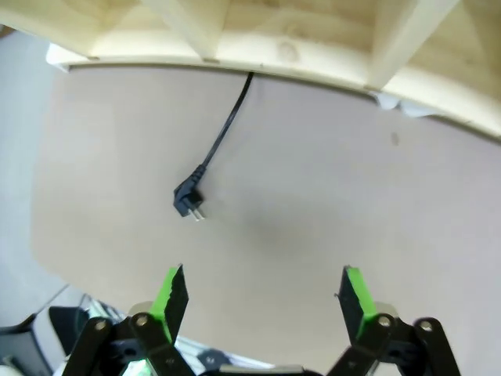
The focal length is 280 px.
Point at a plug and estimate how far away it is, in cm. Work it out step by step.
Location: (189, 199)
Endpoints: (174, 192), (200, 193)
Span in pixels = sqrt((200 - 174)**2 + (193 - 192)**2) = 26 px
Physical span ~ 3.4 cm
Depth = focal length * physical span / span in pixels = 280 * 3.4 / 26 = 36.6 cm
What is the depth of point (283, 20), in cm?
27.4
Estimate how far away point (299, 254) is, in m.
0.36
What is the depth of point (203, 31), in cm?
24.2
